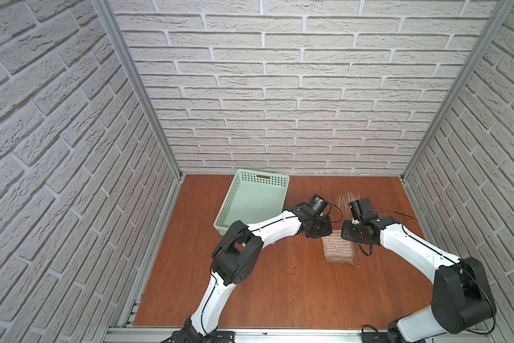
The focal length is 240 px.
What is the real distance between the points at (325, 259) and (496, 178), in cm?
60.9
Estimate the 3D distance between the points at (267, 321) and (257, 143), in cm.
74.7
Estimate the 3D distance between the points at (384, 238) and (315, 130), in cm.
62.0
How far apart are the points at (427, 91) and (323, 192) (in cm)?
58.3
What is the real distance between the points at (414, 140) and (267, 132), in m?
0.68
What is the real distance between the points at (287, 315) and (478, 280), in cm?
56.3
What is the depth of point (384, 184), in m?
1.22
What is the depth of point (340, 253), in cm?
93.5
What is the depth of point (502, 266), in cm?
72.6
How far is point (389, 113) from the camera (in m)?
1.01
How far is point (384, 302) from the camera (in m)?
0.85
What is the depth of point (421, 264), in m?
0.52
